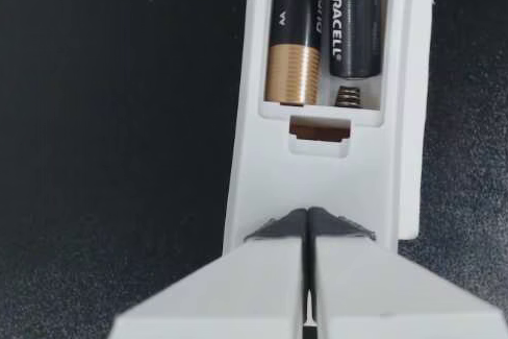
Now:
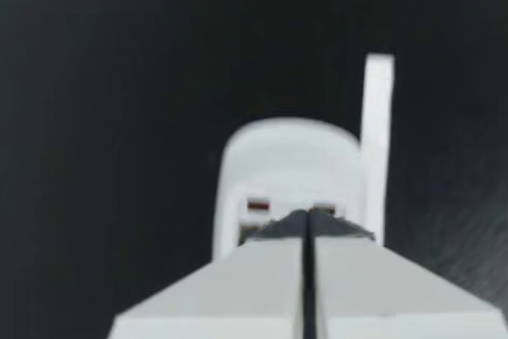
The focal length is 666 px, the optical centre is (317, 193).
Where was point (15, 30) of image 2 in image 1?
out of view
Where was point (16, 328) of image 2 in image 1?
[33, 43]
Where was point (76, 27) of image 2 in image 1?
out of view
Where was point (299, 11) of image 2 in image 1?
out of view
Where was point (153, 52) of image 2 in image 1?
out of view
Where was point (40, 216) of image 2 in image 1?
out of view
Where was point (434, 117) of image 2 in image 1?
out of view
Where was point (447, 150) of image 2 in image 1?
out of view
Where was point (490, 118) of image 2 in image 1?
out of view
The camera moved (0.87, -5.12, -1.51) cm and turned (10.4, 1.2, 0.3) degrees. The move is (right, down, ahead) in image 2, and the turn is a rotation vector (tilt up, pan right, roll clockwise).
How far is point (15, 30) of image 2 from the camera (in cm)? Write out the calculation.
Same point in image 1: out of view, so can't triangulate
Depth by eye ~ 23.5 cm
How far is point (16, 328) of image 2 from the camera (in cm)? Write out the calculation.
Same point in image 1: (33, 43)
Lens distortion: small
Corrected for the turn = (33, 43) rotated by (-10.4, -1.2, -0.3) degrees = (23, 167)
Shift in y = 167 - 328 = -161 px
Pixels from centre = 167 - 193 = -26 px
Depth = (focal length * move down - pixels from centre * move ahead) / shift = (666 * (-5.12) - (-26) * (-1.51)) / (-161) = (-3409.92 - 39.26) / (-161) = -3449.18 / (-161) = 21.4 cm
